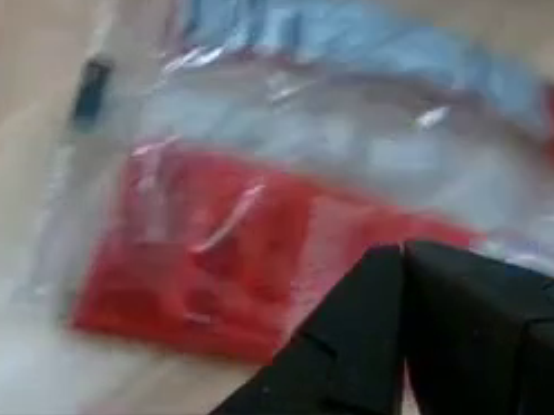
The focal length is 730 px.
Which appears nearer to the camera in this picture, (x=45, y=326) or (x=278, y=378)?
(x=278, y=378)

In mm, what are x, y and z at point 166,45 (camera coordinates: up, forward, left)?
(46, 207, 31)

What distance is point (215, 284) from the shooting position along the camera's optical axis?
0.172 m

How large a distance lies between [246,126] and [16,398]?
85 mm

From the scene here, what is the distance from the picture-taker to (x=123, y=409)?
168 millimetres

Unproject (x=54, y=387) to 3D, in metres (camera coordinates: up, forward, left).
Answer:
(-0.039, 0.165, 0.048)

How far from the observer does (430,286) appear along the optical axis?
0.087 metres

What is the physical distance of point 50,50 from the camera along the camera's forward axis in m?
0.205

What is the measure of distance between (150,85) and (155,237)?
0.147 ft

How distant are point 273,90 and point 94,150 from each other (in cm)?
5.1

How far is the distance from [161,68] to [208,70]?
13mm

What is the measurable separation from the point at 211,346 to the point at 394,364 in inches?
4.00

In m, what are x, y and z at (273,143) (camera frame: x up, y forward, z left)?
(0.017, 0.194, 0.001)

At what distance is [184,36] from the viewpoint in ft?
0.673

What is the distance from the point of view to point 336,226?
0.611 feet

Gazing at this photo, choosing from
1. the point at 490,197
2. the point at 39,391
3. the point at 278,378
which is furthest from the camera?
the point at 490,197

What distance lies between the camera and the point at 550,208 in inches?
8.73

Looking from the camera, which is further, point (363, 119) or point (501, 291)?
point (363, 119)

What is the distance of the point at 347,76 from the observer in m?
0.212

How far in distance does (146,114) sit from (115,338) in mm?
56

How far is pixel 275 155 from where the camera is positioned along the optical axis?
192 mm

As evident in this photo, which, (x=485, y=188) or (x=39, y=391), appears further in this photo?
(x=485, y=188)

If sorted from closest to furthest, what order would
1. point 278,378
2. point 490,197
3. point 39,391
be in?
1. point 278,378
2. point 39,391
3. point 490,197
